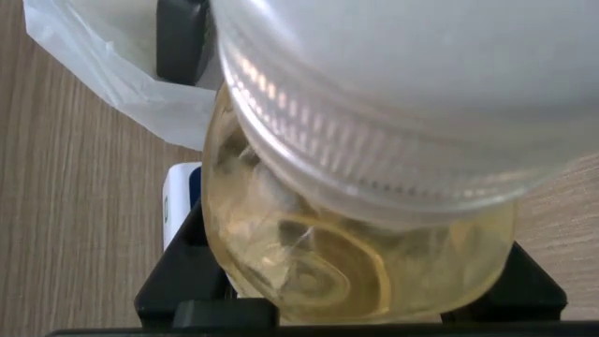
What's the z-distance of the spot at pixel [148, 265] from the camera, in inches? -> approximately 8.2 in
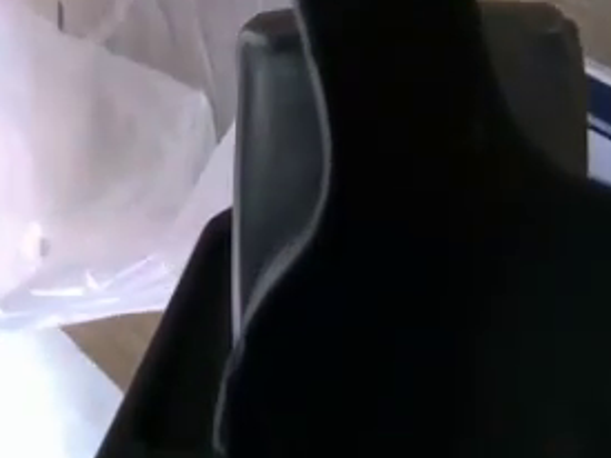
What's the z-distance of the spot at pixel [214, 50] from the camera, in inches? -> approximately 12.6 in
